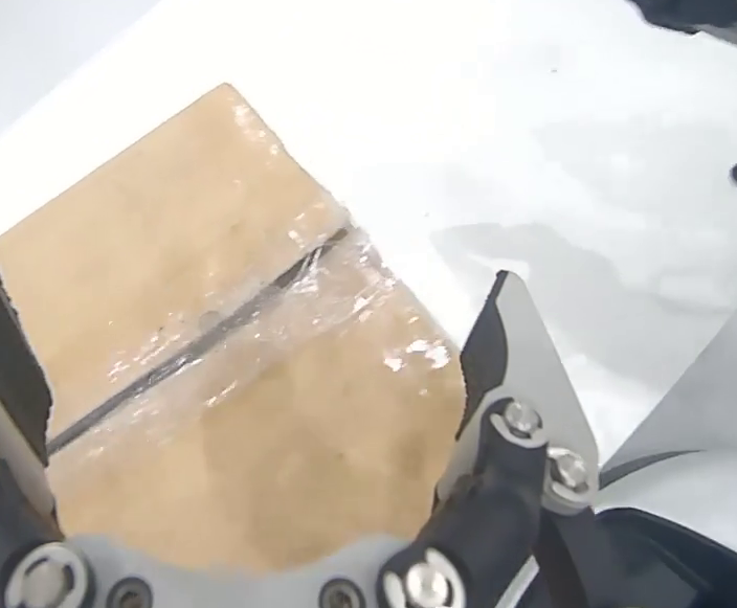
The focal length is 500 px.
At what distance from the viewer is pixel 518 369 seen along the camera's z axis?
0.346ft

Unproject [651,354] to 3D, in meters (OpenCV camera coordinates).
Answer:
(0.182, 0.031, 0.376)

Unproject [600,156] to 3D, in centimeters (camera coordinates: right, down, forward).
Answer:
(17.7, -11.5, 42.2)

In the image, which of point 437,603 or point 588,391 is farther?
point 588,391

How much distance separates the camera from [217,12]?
1.615 feet

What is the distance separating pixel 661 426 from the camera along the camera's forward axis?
3.121 ft

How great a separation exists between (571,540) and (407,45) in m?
0.466

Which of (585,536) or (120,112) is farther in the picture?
(120,112)

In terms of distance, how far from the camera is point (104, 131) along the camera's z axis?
1.471 ft

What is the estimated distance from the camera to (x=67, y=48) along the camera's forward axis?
1.308 meters

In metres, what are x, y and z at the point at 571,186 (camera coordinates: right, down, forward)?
(0.152, -0.090, 0.416)

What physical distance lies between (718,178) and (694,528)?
1.311 ft

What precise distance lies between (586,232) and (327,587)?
1.260ft

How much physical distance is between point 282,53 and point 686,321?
1.300 ft

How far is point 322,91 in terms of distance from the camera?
0.453 metres

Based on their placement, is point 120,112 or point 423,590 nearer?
point 423,590

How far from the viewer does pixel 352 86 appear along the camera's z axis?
45.4cm

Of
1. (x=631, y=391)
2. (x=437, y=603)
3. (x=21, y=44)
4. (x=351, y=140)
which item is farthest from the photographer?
(x=21, y=44)

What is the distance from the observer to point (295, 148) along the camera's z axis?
1.428 feet

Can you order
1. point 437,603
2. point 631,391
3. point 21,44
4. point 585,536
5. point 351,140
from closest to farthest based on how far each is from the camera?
point 437,603 < point 585,536 < point 631,391 < point 351,140 < point 21,44

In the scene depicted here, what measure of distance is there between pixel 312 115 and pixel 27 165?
29.9 cm

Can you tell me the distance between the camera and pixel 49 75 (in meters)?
1.272

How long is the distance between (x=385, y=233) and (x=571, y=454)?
32.1 centimetres
